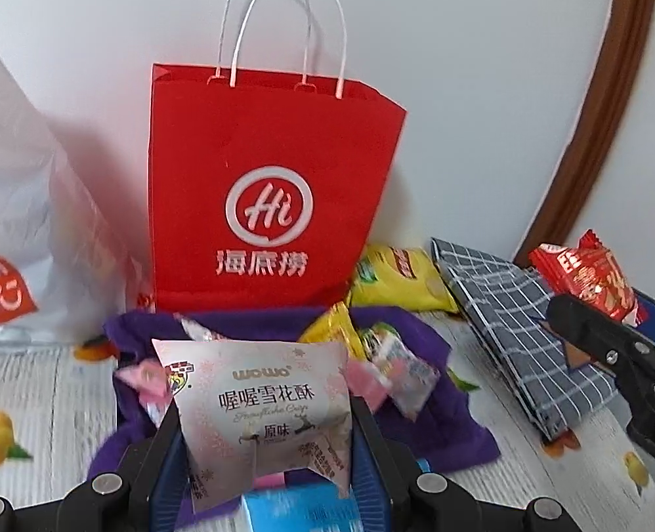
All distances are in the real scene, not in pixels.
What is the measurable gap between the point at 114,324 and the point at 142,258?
0.14 m

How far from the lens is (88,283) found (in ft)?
1.08

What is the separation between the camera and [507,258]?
76.5 centimetres

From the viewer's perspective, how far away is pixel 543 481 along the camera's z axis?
0.36 metres

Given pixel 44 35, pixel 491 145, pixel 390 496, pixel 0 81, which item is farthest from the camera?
pixel 491 145

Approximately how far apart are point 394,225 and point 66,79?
47.8 centimetres

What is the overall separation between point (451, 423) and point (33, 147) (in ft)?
1.49

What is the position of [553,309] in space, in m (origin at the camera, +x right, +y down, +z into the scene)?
(0.097, 0.016, 0.152)

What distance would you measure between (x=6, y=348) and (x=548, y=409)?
0.62m

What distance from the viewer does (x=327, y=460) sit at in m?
0.11

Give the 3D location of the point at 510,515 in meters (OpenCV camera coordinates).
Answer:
(0.042, 0.051, 0.068)

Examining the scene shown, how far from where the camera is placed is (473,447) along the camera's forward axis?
0.35m

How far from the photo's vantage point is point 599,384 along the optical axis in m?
0.48

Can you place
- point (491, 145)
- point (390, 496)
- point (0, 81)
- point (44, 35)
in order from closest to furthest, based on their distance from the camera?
point (390, 496) → point (0, 81) → point (44, 35) → point (491, 145)

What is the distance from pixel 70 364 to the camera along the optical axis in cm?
34.1

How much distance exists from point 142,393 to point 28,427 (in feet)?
0.41

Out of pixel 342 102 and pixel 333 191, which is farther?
pixel 333 191

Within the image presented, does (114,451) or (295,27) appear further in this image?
(295,27)

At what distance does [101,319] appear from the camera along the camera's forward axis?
1.188 feet

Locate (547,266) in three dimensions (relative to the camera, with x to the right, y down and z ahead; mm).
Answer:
(97, -2, 159)

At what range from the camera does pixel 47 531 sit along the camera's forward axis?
2.05 inches

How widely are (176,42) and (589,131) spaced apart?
25.67 inches
